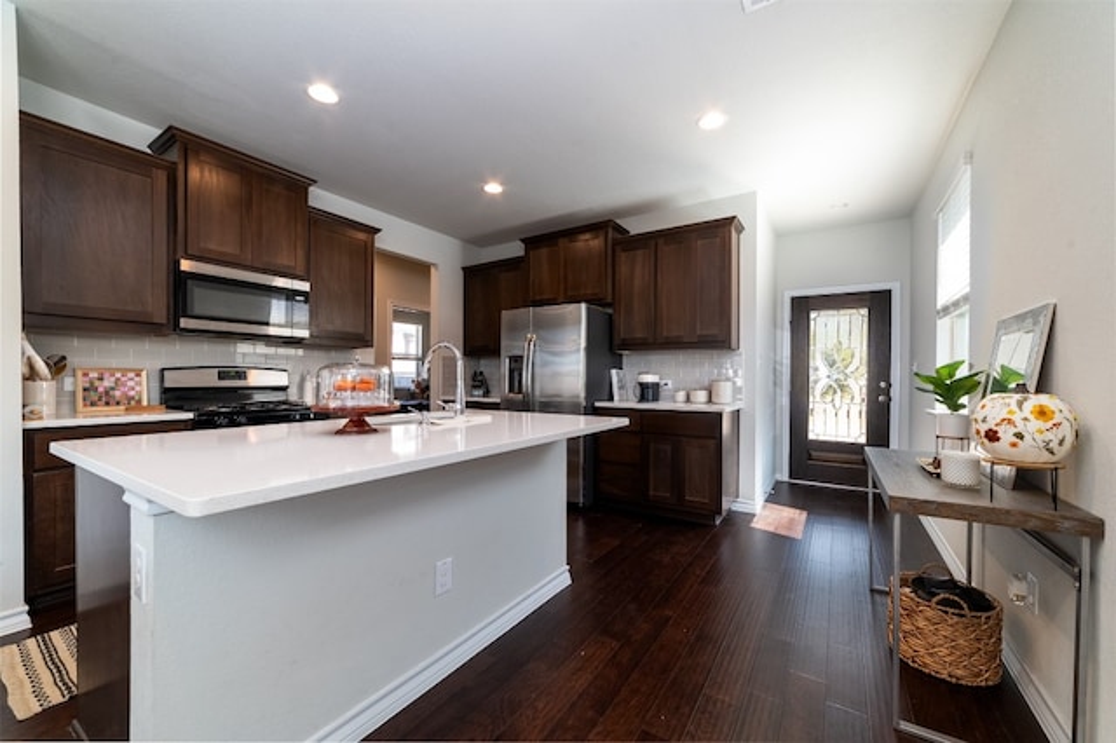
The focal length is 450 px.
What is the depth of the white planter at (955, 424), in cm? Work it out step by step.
Edges: (935, 424), (971, 424)
True span: about 14.3 cm
Apparent span = 971 - 935 = 36 px
Depth = focal length * true span / apparent span = 450 * 14.3 / 36 = 178.8 cm
